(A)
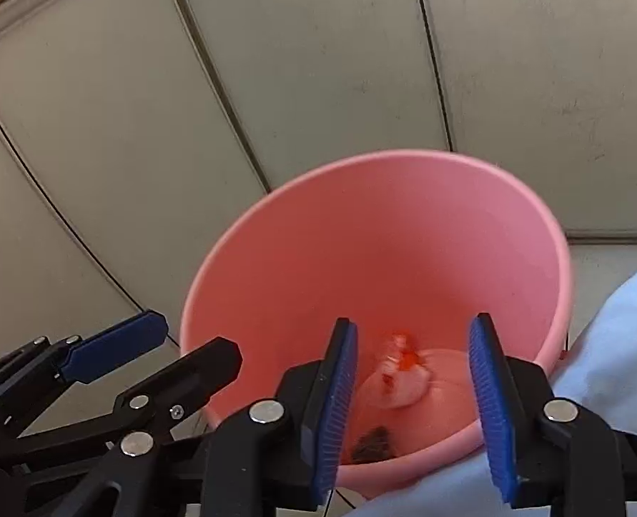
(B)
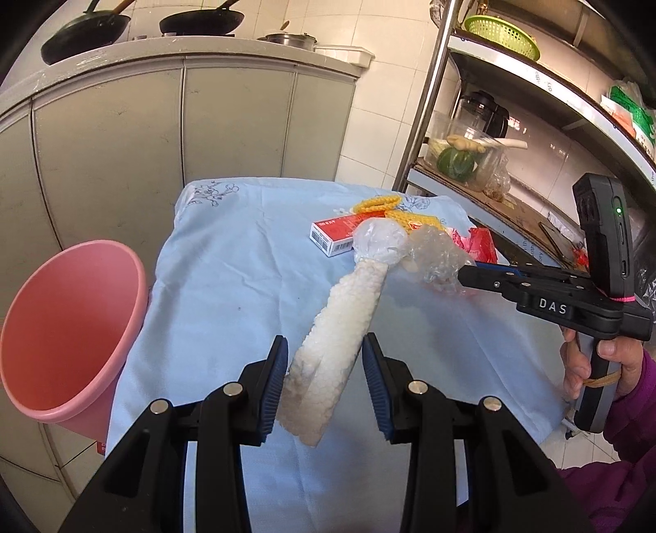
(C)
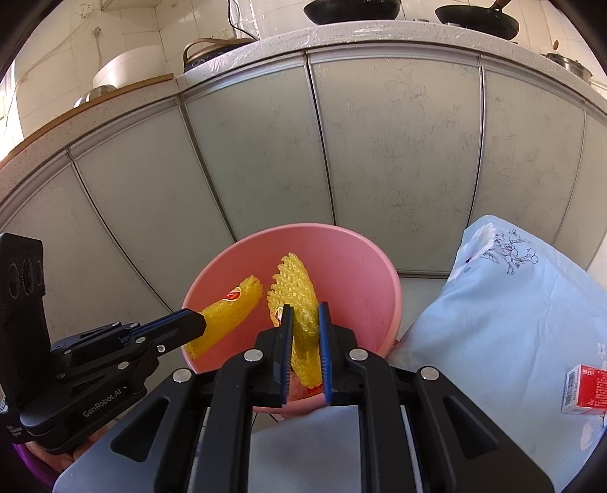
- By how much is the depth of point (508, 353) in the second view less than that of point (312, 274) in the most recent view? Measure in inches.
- 4.0 inches
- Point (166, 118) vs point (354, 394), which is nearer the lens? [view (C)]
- point (354, 394)
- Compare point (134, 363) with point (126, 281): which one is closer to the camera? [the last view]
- point (134, 363)
